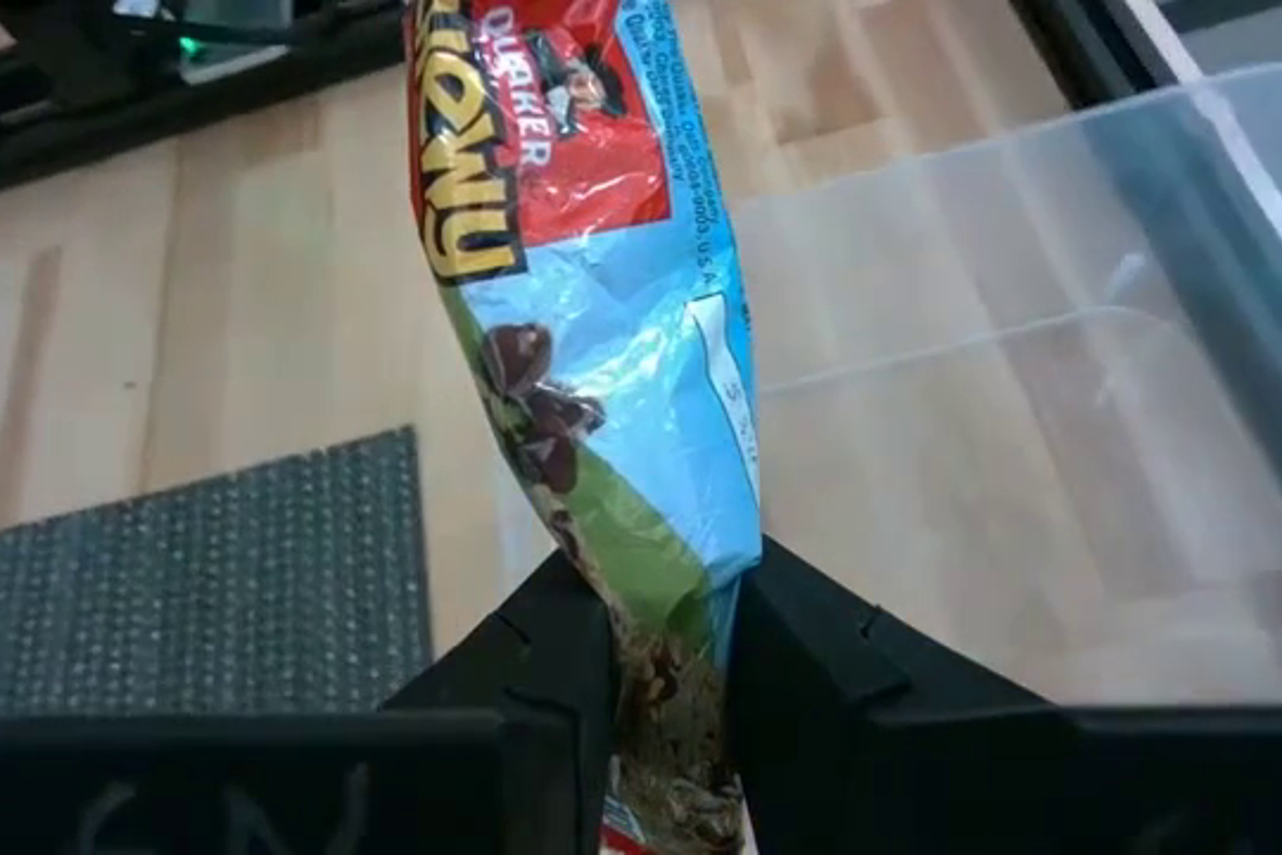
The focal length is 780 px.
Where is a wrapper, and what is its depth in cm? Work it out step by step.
Position in the image: (568, 205)
Edge pixels: (499, 445), (751, 379)
Size in pixels = √((751 - 499)² + (445 - 379)²) = 260 px
Real size ≈ 2.9 cm
Depth = focal length · real size / size in pixels = 780 · 2.9 / 260 = 8.7 cm
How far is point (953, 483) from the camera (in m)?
0.222
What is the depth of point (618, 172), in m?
0.083
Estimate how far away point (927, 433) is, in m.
0.229
